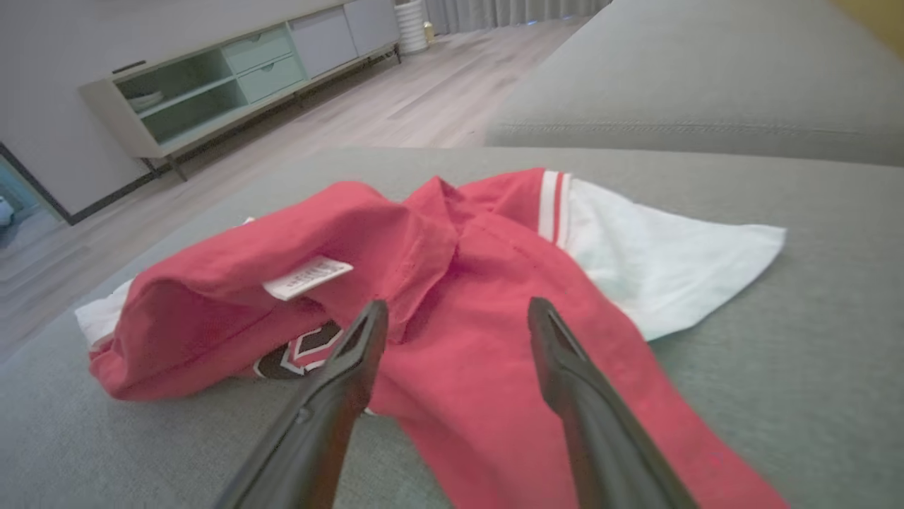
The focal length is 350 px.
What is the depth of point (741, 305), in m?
0.152
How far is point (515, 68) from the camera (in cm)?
201.7
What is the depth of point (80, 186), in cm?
159.9
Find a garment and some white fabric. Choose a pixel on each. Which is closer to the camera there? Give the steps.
Garment: pixel (447, 259), depth: about 14.2 cm
White fabric: pixel (669, 264), depth: about 17.4 cm
Compare the depths: 14.2 < 17.4
Closer to the camera: garment
